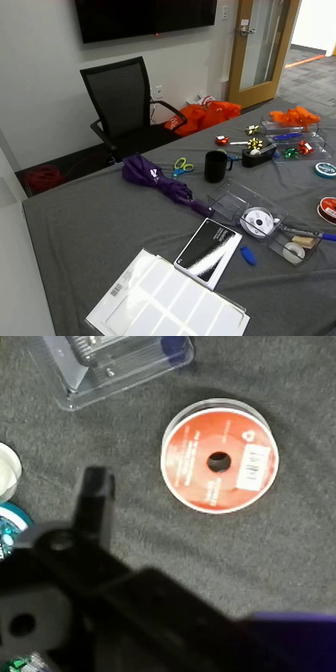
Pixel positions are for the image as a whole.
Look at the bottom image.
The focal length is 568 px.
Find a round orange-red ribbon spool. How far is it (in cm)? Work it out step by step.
Position in the image: (195, 461)
Edges: (163, 479), (272, 434)
Apparent size = sqrt((272 - 163)^2 + (479 - 434)^2) = 118 px
Real size ≈ 10.3 cm
Distance = focal length * real size / apparent size = 568 * 10.3 / 118 = 49.6 cm
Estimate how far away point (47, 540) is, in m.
0.114
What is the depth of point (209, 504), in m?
0.514
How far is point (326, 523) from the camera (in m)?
0.549
